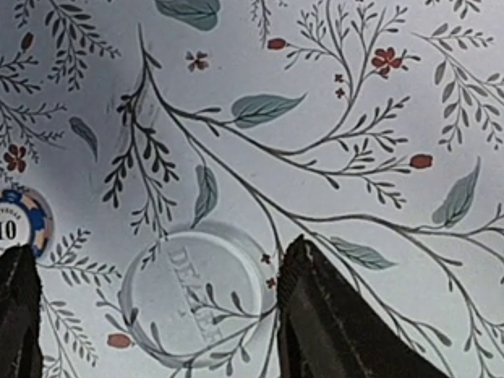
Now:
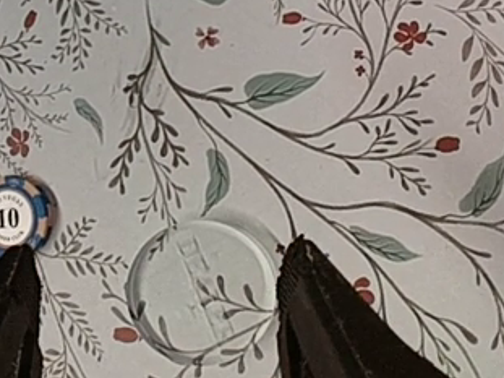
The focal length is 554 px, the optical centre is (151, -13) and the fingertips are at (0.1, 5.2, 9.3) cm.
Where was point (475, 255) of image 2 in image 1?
[448, 263]
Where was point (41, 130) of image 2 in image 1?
[37, 147]
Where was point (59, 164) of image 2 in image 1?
[55, 179]
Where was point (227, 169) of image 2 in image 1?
[215, 184]
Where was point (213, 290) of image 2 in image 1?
[203, 297]
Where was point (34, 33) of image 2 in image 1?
[31, 54]
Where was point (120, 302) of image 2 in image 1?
[114, 309]
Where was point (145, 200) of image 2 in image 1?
[137, 213]
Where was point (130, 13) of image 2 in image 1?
[123, 37]
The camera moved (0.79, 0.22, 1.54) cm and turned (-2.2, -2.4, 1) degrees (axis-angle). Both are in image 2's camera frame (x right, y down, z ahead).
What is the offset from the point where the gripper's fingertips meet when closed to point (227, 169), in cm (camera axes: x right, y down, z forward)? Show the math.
Match in image 1: (215, 184)
Lens distortion: large, but it mostly cancels out here
Corrected for the turn = (215, 184) rotated by (2.2, 2.4, -1) degrees = (241, 160)
Shift in x = 241 − 227 = 14 px
Pixels from centre = 241 − 151 = 90 px
Depth = (focal length × move right − pixels from centre × move ahead) / shift = (554 × 0.79 − 90 × 1.54) / 14 = (437.66 − 138.6) / 14 = 299.06 / 14 = 21.4 cm
Right of the camera ≈ 3.1 cm
Down from the camera ≈ 7.4 cm
Offset = (right, down, depth) − fingertips = (3.1, 7.4, 21.4) − (0.1, 5.2, 9.3) = (3.0, 2.2, 12.1) cm
Between the fingers? no
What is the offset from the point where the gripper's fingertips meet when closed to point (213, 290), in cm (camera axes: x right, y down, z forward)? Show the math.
Match in image 1: (203, 297)
Lens distortion: too large to triangulate
Depth ≈ 19.6 cm
Right of the camera ≈ 2.5 cm
Down from the camera ≈ 12.0 cm
Offset = (right, down, depth) − fingertips = (2.5, 12.0, 19.6) − (0.1, 5.2, 9.3) = (2.4, 6.8, 10.3) cm
Between the fingers? no
